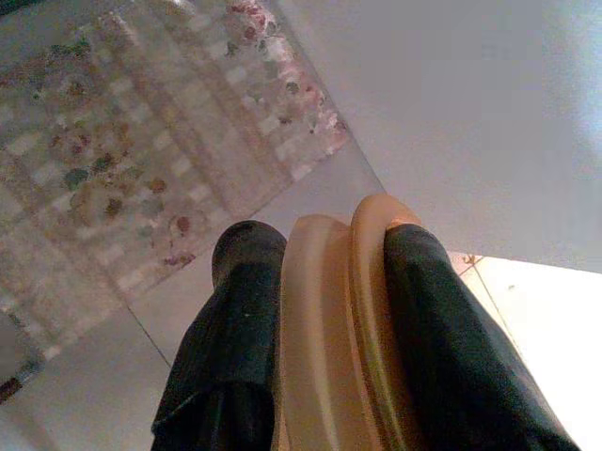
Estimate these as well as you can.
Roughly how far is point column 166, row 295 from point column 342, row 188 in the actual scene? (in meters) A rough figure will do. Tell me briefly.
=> Just about 0.37 metres.
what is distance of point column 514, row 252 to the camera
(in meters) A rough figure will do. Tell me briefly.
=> Close to 0.48 metres.
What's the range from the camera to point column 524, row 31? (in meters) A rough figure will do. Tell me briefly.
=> Close to 0.30 metres.
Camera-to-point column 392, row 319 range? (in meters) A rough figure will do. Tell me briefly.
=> That's 0.07 metres.
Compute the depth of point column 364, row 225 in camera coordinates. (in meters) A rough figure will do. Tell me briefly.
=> Maybe 0.09 metres.
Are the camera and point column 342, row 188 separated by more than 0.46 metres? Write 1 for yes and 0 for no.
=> 1
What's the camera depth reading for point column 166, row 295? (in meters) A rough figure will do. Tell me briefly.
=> Roughly 0.65 metres.
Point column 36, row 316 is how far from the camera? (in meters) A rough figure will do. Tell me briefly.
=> Maybe 0.60 metres.
